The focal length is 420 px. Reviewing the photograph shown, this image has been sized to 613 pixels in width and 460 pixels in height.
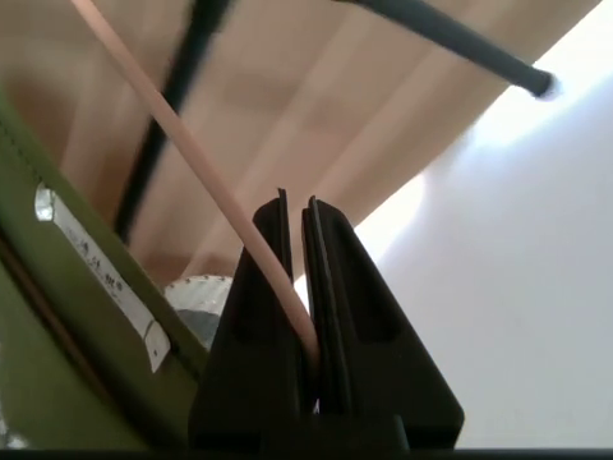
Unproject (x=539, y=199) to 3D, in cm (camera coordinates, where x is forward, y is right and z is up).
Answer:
(82.3, 43.8, 5.6)

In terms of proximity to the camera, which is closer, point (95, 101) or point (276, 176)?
point (95, 101)

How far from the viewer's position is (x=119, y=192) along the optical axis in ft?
2.570

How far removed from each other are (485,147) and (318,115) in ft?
1.213

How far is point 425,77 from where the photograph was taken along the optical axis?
81.7 centimetres

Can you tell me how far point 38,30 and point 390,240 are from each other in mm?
851

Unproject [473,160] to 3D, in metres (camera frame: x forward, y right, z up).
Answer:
(0.935, 0.359, 0.150)

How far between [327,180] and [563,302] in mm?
533

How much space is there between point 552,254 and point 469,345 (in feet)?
0.784

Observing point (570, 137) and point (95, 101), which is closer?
point (95, 101)

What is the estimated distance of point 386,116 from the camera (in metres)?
0.890

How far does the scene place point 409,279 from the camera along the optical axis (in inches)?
40.01

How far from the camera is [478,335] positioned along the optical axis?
870 mm

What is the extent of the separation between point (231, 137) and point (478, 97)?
0.508 m

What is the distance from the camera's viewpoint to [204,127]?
738 mm

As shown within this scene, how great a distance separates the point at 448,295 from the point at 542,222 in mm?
235

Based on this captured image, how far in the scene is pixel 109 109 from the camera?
2.028ft

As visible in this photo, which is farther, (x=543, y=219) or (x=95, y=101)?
(x=543, y=219)

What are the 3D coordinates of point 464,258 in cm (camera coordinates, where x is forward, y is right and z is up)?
(91.9, 33.5, -6.2)

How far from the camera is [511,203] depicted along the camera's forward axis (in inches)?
33.94

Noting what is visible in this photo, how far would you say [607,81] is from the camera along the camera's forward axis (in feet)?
2.523
